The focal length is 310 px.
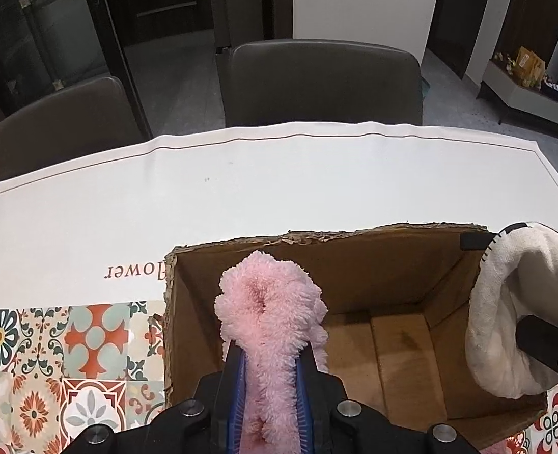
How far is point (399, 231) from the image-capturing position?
7.97 inches

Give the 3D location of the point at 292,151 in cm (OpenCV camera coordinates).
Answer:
(2.1, -11.8, 47.7)

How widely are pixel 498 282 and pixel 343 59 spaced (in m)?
0.535

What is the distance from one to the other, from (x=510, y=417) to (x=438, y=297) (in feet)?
0.469

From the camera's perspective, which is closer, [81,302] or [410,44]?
[81,302]

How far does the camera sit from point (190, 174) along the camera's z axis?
0.451 m

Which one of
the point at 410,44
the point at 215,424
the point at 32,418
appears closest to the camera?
the point at 215,424

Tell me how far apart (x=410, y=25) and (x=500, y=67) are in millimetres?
1347

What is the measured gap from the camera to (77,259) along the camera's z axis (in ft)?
1.200

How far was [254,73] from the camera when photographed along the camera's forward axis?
1.673 ft

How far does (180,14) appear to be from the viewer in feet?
8.142

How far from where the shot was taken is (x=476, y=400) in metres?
0.204

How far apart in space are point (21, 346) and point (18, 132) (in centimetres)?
43.1

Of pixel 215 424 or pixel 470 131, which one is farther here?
pixel 470 131

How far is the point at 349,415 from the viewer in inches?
2.62

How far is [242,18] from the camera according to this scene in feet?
3.895

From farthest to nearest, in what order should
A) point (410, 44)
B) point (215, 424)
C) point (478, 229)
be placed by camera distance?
1. point (410, 44)
2. point (478, 229)
3. point (215, 424)

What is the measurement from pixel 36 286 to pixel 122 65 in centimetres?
122.5

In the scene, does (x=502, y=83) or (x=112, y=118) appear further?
(x=502, y=83)

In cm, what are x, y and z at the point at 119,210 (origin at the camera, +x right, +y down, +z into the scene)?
(-22.9, -2.9, 41.3)

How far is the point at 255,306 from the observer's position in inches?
4.24

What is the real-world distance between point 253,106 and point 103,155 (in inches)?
11.10

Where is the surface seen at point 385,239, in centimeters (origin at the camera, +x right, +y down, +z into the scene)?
(7.2, 0.7, 20.5)
